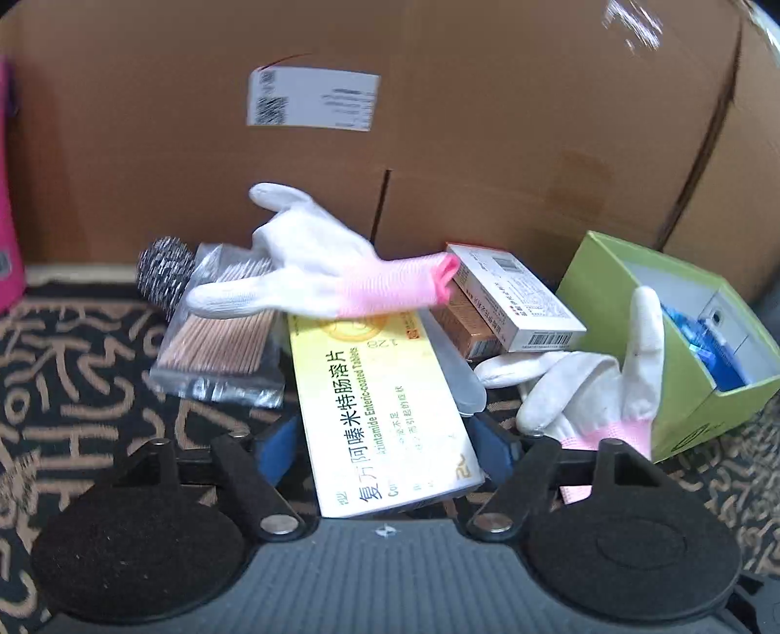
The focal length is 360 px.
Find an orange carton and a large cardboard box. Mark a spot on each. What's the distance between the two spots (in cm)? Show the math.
Orange carton: pixel (463, 327), depth ≈ 22.8 cm
Large cardboard box: pixel (439, 122), depth ≈ 21.5 cm
Offset across the image ≈ 13.9 cm
Depth offset = 22.8 - 21.5 = 1.3 cm
Straight-line distance = √(offset across the image² + depth offset²) = √(13.9² + 1.3²) = 14.0 cm
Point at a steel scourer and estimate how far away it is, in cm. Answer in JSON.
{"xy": [164, 273], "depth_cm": 18.8}
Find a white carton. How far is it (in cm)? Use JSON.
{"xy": [522, 303], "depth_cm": 22.7}
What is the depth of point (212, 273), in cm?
18.7
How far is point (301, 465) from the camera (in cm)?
15.8
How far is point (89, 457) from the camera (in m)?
0.123
